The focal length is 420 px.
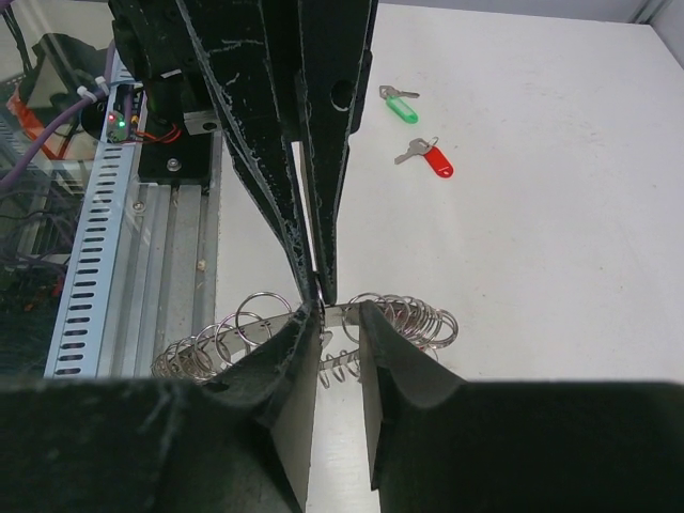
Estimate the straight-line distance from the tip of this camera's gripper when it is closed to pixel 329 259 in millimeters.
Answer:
19

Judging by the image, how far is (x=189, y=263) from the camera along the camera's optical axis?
38.4cm

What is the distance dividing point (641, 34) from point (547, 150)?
37.4 centimetres

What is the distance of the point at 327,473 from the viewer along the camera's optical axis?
1.026ft

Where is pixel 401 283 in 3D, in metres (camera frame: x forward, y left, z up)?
(0.399, -0.055, -0.023)

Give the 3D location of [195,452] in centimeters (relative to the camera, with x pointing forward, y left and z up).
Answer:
(3.6, 1.3, -1.7)

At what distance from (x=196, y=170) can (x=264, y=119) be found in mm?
326

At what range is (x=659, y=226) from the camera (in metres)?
0.482

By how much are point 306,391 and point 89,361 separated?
12.15 inches

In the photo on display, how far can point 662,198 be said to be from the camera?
50.4 centimetres

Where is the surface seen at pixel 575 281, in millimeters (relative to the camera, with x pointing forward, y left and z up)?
(427, -240, -23)

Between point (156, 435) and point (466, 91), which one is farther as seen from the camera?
point (466, 91)

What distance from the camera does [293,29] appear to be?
0.120 meters

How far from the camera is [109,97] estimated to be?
46.9 centimetres

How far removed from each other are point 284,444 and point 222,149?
0.433m

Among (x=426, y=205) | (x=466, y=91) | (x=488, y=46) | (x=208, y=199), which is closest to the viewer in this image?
(x=208, y=199)

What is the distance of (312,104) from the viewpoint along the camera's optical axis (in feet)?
0.425

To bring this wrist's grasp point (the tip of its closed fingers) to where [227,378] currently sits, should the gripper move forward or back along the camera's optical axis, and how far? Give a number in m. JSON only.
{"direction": "back", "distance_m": 0.070}

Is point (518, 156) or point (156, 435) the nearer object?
point (156, 435)

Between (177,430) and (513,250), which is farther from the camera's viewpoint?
(513,250)

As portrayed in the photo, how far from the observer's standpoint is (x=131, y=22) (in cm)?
33.4

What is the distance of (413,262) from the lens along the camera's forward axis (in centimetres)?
41.2

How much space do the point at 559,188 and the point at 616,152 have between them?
0.399 ft

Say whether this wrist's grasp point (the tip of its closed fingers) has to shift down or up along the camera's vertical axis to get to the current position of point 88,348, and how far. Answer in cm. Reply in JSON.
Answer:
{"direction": "down", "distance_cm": 5.5}

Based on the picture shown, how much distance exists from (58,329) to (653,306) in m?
0.562

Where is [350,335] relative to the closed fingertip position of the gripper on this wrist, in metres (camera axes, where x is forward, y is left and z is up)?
(0.216, -0.007, -0.049)

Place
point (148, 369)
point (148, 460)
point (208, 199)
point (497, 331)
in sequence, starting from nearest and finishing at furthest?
point (148, 460) → point (148, 369) → point (497, 331) → point (208, 199)
